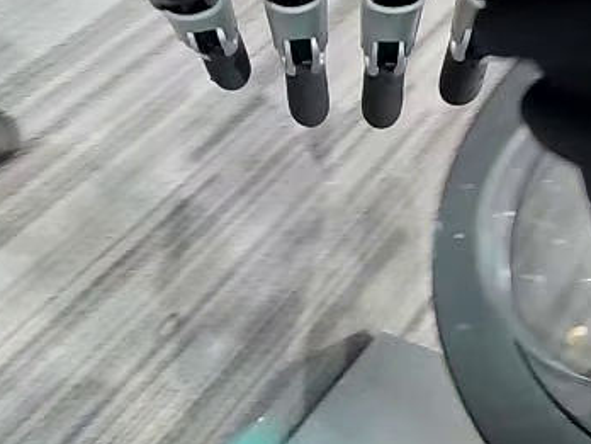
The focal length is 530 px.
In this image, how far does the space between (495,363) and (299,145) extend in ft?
1.093

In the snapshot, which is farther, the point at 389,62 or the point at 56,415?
the point at 56,415

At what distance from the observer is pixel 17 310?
53.5 centimetres

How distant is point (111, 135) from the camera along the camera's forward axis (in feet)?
1.804

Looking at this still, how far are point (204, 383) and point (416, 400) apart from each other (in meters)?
0.234

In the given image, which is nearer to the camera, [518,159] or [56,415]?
[518,159]

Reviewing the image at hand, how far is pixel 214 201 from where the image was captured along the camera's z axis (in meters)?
0.602

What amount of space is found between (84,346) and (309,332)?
0.252 m

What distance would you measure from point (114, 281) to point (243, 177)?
0.560 ft

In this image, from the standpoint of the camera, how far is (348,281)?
0.693 m

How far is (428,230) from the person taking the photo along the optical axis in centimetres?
74.8

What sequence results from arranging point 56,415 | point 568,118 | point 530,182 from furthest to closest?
point 56,415, point 530,182, point 568,118

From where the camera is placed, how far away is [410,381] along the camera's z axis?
0.589m

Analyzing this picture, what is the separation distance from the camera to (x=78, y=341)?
0.561 meters

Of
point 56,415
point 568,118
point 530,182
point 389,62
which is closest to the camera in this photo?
point 568,118

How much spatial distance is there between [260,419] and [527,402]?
33.9 cm

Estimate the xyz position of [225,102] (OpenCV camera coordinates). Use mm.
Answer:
(-77, -133, 596)

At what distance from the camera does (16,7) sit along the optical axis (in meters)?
0.503

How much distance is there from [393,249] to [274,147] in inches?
8.80

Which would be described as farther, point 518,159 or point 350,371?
point 350,371

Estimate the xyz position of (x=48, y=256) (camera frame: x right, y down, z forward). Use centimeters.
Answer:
(-23.1, 3.0, 53.9)

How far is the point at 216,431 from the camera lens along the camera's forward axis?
0.634 metres

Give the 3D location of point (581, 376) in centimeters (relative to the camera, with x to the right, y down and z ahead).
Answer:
(21.5, 11.6, 38.7)
